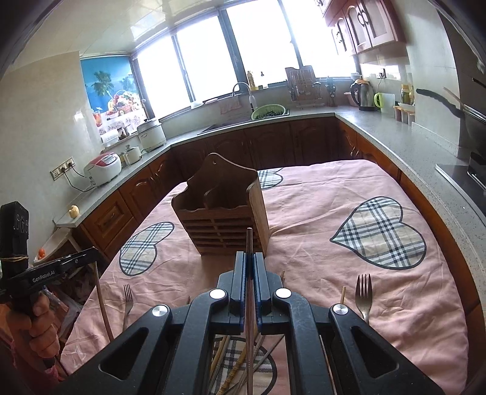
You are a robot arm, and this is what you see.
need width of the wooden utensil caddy 16.6 centimetres
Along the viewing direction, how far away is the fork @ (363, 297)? 21.4 centimetres
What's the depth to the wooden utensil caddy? 32.3 centimetres
